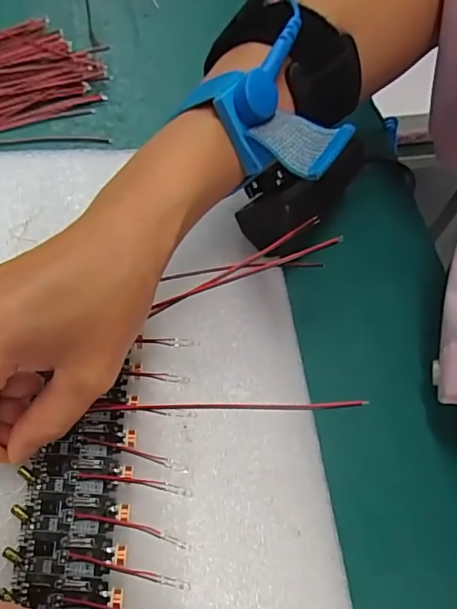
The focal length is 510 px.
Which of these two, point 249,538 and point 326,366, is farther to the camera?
point 326,366

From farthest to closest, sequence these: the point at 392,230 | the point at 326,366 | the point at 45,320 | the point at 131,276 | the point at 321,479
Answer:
the point at 392,230 > the point at 326,366 > the point at 321,479 > the point at 131,276 > the point at 45,320

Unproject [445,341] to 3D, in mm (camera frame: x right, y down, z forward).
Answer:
(91, 19, 237)

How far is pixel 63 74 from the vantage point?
34.1 cm

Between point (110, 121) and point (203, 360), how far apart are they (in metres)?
0.179

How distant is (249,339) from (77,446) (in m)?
0.094

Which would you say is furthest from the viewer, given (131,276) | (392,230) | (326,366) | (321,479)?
(392,230)

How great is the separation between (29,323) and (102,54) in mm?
261

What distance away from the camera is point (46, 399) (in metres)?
0.174

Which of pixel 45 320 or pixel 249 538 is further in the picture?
pixel 249 538

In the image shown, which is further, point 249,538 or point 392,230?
point 392,230

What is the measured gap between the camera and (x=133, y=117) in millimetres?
338

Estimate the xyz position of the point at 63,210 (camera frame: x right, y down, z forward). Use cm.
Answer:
(-8.9, -4.8, 27.4)

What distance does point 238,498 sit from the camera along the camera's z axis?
19.8 centimetres

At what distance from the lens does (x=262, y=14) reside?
237 mm

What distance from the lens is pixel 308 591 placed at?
18.2 cm

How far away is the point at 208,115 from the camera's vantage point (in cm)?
21.0

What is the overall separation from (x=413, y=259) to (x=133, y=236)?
0.559 feet

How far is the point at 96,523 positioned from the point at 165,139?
0.499ft

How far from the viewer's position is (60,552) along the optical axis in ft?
0.563

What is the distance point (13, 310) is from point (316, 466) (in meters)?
0.137

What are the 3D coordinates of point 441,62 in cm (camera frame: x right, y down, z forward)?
(9.2, -10.3, 27.2)

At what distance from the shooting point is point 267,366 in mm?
238
